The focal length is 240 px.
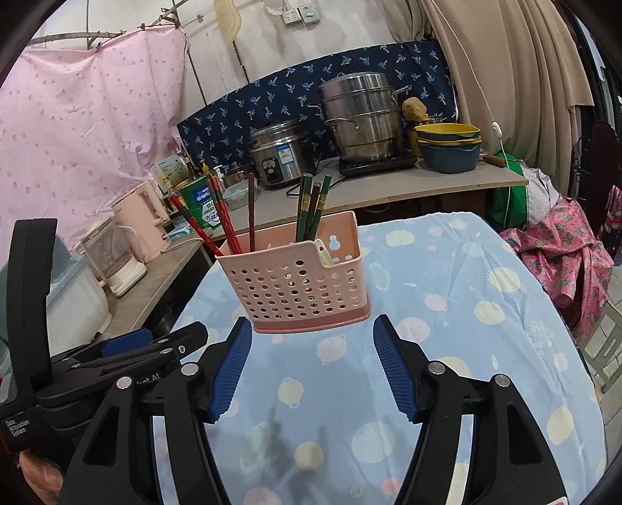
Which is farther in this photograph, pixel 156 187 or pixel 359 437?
pixel 156 187

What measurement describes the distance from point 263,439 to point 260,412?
0.039 m

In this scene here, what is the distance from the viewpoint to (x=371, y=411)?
22.4 cm

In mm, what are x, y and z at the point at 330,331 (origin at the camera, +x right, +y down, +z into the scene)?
(26, 101, 335)

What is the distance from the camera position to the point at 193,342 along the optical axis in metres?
0.141

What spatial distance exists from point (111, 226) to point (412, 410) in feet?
3.002

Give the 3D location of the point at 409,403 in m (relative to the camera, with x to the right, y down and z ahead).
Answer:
(0.033, 0.048, 0.066)

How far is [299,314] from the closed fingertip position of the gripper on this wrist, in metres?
0.210

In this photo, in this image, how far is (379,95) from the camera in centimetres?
62.8

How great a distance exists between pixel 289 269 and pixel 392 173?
63.3 cm

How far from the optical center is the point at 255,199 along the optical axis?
91.6 centimetres

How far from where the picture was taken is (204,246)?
780mm

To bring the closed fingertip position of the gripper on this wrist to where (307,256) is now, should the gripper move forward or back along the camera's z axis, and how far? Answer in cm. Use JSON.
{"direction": "forward", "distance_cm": 15.2}

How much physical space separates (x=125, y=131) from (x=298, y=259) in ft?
3.692

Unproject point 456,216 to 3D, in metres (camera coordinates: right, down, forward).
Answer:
(0.344, -0.106, 0.495)

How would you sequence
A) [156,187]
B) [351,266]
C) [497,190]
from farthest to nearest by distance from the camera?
[156,187] → [497,190] → [351,266]

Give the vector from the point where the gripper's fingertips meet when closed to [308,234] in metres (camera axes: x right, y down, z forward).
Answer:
(-0.006, -0.066, 0.137)

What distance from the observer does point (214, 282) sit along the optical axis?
1.707 feet

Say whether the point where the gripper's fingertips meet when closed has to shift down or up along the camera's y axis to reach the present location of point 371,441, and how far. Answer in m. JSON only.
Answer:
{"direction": "down", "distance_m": 0.152}

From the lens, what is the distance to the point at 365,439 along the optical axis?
0.651 feet

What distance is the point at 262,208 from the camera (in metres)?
0.818

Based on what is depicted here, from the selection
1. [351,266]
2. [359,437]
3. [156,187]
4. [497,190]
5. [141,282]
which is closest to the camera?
[359,437]

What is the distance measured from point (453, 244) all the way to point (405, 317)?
0.209m

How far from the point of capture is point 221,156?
1183mm

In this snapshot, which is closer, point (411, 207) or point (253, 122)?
point (411, 207)

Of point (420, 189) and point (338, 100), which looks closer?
point (420, 189)

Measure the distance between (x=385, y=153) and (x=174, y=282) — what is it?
0.842m
